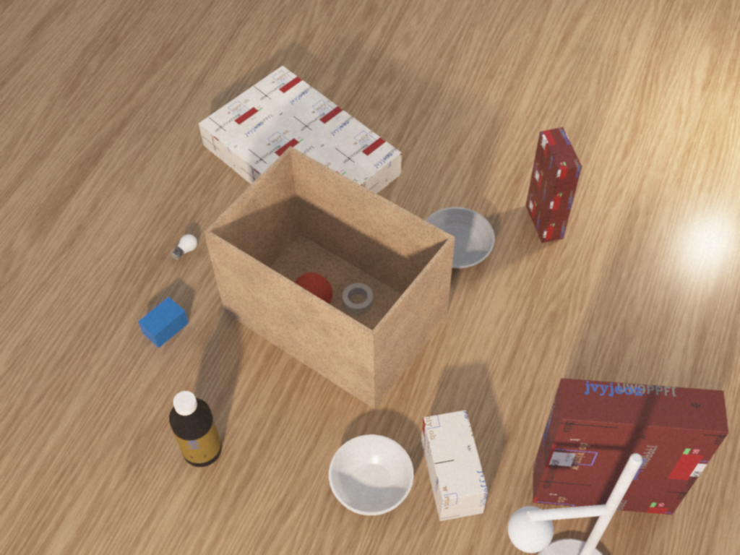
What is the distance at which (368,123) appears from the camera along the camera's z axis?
1.815 m

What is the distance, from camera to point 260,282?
4.627ft

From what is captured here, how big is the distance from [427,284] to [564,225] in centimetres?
35.0

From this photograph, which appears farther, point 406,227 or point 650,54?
point 650,54

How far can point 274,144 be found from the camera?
5.605 ft

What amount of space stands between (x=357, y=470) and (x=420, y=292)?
280 millimetres

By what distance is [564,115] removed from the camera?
181.9cm

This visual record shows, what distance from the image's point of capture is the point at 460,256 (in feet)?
5.375

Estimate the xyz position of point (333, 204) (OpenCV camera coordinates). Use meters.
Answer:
(-0.057, -0.115, 1.527)

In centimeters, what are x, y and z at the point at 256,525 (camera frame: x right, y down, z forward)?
(-16.1, 35.2, 138.8)

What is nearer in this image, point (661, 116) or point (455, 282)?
point (455, 282)

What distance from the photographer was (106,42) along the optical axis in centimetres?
194.5

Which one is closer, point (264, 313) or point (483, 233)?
point (264, 313)

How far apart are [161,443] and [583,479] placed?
0.617 metres

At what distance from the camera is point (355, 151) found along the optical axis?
1698mm

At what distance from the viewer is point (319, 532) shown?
1380mm

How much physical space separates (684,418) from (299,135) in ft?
2.800

